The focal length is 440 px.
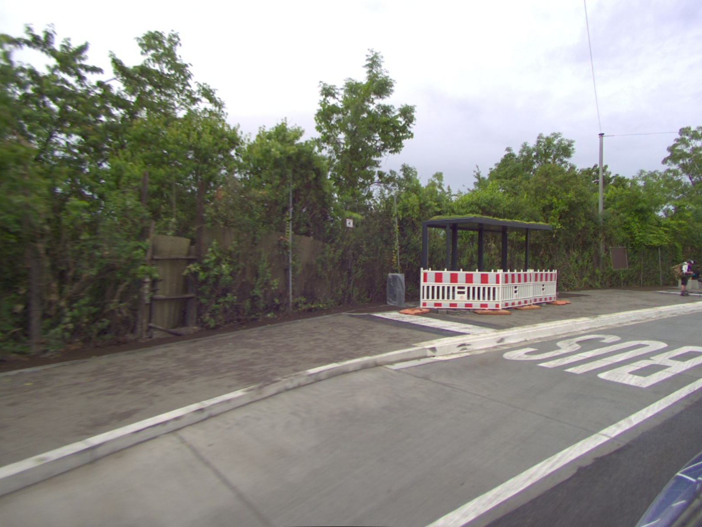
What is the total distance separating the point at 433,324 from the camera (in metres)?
9.07

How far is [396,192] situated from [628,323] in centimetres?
775

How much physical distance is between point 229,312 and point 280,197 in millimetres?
2654

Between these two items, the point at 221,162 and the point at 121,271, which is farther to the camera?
the point at 221,162

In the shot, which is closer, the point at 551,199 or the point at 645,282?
the point at 551,199

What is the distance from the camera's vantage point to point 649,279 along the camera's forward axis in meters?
26.6

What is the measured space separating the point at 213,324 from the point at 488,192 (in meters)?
14.3

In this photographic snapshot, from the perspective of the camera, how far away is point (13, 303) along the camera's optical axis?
5.68 meters

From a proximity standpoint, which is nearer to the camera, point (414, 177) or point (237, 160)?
point (237, 160)

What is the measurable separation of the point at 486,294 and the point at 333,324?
9627 millimetres

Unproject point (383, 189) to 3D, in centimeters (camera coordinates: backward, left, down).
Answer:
(-1524, -112, -250)

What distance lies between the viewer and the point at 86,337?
6.20 m

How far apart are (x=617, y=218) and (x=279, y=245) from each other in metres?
20.8

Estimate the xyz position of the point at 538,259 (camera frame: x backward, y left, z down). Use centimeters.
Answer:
(-2120, -903, -19)

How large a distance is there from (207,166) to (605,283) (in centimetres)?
2202

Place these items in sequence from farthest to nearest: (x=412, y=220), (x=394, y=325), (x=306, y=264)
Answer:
1. (x=412, y=220)
2. (x=306, y=264)
3. (x=394, y=325)

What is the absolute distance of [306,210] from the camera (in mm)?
10254

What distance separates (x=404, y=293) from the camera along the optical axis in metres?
14.1

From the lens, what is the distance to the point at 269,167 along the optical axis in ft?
30.4

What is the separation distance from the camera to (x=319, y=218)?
10912mm

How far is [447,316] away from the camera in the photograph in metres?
10.1

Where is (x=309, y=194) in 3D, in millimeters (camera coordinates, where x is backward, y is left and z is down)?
(-10211, 974, -1570)

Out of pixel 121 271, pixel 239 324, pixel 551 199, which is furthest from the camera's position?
pixel 551 199
